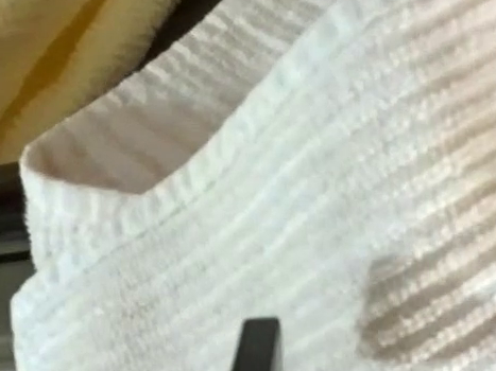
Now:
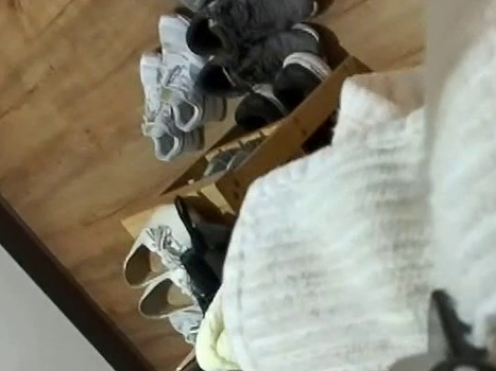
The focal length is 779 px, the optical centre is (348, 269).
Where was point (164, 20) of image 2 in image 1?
out of view
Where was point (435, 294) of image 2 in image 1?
moved
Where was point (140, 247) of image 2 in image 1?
out of view
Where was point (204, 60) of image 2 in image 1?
out of view
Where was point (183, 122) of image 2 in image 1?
out of view
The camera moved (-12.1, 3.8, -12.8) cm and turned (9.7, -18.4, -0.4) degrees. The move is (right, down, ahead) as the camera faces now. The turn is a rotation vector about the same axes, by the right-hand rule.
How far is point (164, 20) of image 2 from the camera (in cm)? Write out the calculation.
Same point in image 1: out of view, so can't triangulate
Depth ~ 159.6 cm
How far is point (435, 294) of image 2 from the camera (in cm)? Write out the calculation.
Same point in image 1: it moved, so can't triangulate
Depth ~ 15.8 cm
